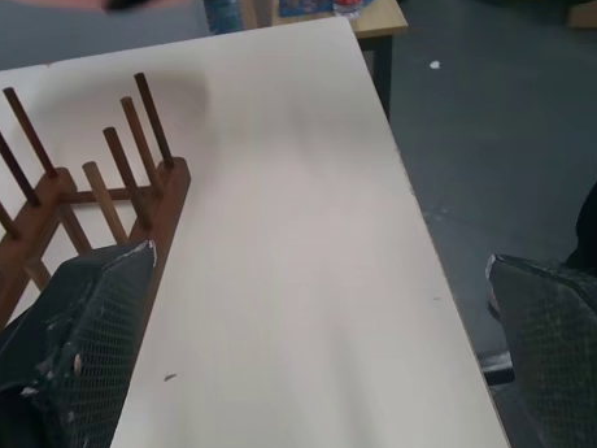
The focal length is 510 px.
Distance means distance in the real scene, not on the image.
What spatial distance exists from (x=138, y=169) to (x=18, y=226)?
104mm

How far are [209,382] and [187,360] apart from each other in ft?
0.07

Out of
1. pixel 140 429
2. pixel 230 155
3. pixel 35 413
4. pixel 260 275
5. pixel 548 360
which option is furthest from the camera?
pixel 230 155

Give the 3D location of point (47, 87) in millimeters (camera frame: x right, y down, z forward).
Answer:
(-277, -151, 560)

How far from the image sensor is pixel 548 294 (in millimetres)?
84

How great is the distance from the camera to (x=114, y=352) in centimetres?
7.8

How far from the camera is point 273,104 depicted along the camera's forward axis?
0.48 metres

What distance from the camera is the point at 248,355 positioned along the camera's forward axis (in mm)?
277

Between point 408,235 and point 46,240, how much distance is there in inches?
10.13

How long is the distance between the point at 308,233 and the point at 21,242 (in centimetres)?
19.8

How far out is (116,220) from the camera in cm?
29.1

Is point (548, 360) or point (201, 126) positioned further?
point (201, 126)

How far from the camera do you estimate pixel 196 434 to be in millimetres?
246

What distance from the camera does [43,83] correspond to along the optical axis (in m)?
0.57

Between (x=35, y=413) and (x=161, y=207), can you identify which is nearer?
(x=35, y=413)

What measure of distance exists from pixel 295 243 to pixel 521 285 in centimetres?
24.9

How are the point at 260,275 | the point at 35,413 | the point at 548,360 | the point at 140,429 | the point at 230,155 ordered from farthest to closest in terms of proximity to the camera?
the point at 230,155, the point at 260,275, the point at 140,429, the point at 548,360, the point at 35,413

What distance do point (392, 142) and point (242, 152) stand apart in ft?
0.40

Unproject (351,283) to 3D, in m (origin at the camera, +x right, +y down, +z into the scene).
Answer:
(0.031, 0.036, 0.307)

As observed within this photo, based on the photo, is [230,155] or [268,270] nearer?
[268,270]

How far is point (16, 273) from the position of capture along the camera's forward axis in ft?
1.07

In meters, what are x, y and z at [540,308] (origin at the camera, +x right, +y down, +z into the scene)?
(0.041, 0.014, 0.086)

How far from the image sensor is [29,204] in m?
0.38
